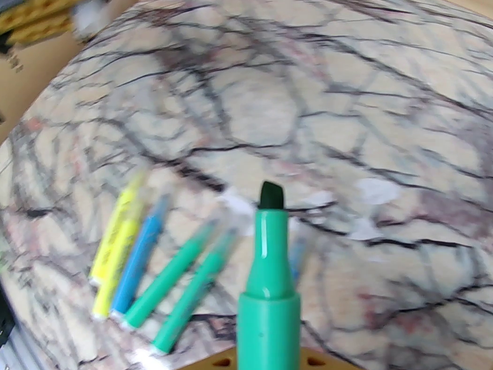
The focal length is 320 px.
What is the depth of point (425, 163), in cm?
25.3
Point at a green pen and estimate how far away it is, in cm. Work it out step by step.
Position in the image: (267, 293)
Edges: (238, 299), (299, 299)
Size in the image = 299 - 238 = 61 px
Actual size: about 1.3 cm
Distance from the camera = focal length * actual size / size in the image = 320 * 1.3 / 61 = 6.8 cm
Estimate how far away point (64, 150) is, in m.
0.356
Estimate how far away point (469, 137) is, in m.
0.256
